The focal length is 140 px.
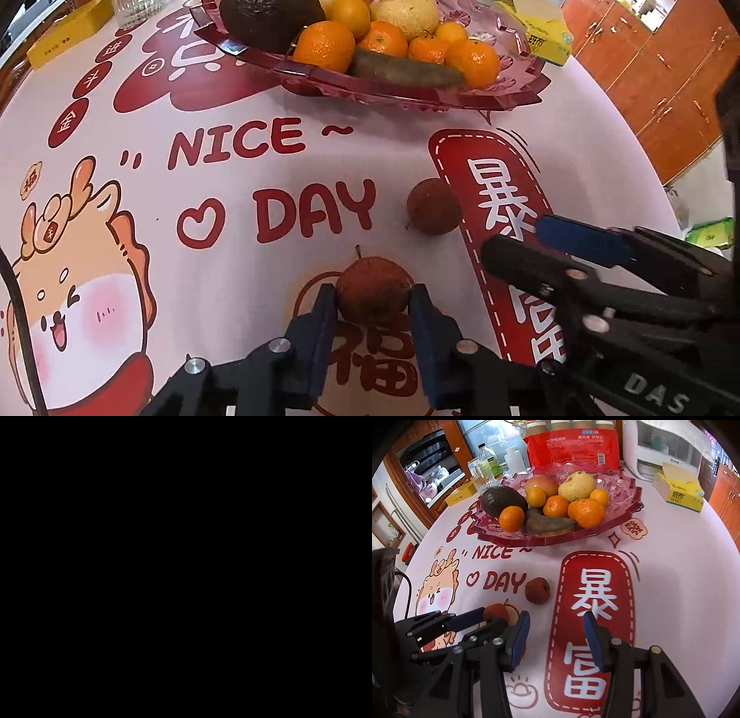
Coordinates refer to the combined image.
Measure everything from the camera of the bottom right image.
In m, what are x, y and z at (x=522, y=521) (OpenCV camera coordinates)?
(-0.048, -0.079, 0.181)

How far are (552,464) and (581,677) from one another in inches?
15.38

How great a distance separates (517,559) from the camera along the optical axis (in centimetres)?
20.7

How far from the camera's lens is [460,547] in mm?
260

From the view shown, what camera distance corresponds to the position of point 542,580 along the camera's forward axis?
0.526 ft

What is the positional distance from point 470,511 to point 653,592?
0.492 metres

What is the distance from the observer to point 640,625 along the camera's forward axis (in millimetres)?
134

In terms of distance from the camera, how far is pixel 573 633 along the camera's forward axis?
0.145 metres

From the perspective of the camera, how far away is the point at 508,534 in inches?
6.82

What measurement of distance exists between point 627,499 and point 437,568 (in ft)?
1.345

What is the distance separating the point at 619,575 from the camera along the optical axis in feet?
0.549

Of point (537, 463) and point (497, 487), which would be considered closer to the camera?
point (497, 487)

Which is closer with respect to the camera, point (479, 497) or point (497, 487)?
point (497, 487)

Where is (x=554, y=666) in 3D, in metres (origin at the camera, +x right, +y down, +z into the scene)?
(-0.002, 0.097, 0.131)

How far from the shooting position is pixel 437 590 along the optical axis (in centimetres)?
21.6

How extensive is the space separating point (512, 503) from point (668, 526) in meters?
0.283

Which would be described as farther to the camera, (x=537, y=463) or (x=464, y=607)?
(x=537, y=463)
